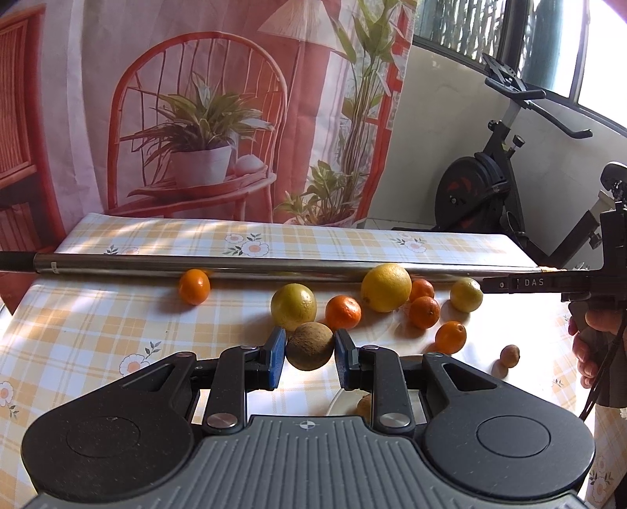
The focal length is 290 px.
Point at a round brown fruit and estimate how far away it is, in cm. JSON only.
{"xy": [310, 347], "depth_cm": 14.0}
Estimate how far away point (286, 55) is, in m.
0.536
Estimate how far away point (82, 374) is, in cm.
20.4
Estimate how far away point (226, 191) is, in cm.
64.9
